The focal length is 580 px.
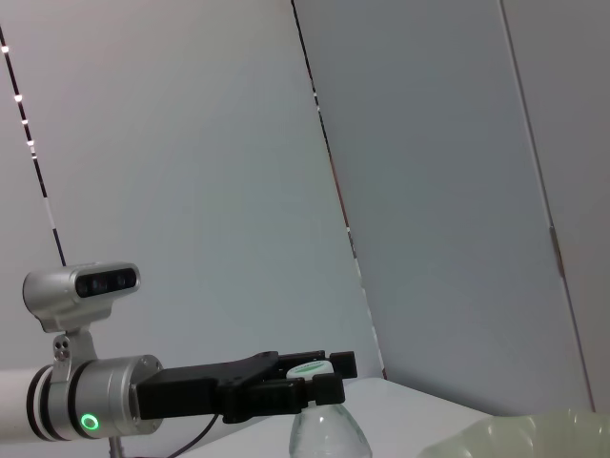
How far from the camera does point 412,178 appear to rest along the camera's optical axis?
71.5 centimetres

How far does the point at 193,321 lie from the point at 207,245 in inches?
4.20

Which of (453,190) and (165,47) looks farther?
(165,47)

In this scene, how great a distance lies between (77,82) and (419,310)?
54.1 cm

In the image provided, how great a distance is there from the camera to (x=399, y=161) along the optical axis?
72.9cm

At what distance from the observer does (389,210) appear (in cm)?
78.1

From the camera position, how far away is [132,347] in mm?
775

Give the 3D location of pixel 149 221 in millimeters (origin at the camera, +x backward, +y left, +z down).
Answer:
(-787, 221, -12)

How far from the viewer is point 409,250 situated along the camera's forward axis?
760 millimetres

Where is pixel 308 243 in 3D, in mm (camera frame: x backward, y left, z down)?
(-877, 5, 20)

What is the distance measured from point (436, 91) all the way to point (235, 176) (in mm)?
327

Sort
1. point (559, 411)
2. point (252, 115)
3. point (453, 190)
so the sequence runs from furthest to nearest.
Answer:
point (252, 115)
point (453, 190)
point (559, 411)

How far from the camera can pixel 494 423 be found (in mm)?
521

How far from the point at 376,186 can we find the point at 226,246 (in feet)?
0.757

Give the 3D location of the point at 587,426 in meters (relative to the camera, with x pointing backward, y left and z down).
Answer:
(-0.491, -0.233, 0.165)

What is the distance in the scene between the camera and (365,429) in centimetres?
71.5

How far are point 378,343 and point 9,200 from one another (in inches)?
21.89

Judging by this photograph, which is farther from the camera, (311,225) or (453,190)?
(311,225)

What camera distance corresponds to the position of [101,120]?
768 mm

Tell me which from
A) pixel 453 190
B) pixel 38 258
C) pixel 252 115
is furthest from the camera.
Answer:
pixel 252 115

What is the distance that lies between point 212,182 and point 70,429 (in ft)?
1.606

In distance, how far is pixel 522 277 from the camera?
0.588m
